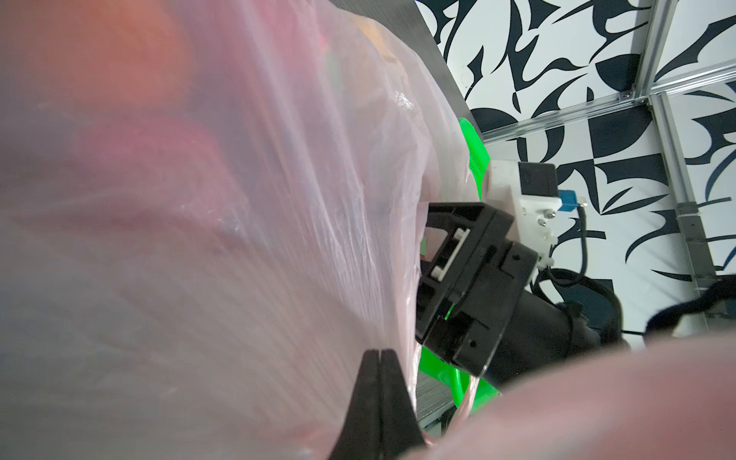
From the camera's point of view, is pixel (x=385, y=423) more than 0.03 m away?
yes
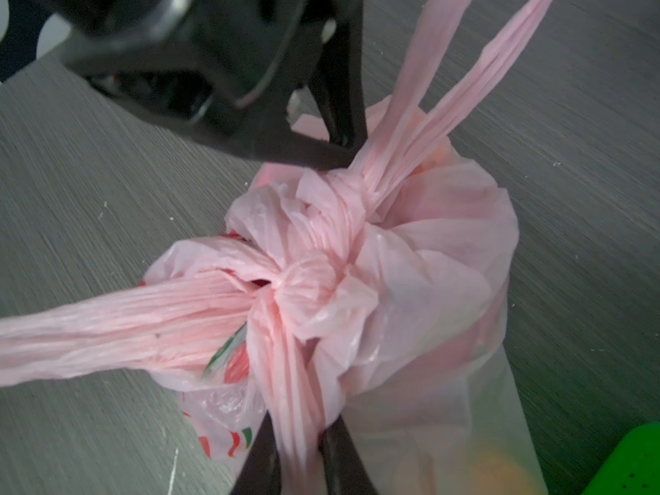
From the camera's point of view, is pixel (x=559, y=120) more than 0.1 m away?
yes
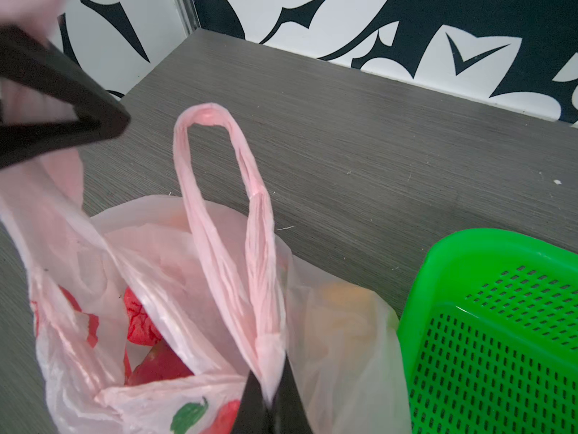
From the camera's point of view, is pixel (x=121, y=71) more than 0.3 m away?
yes
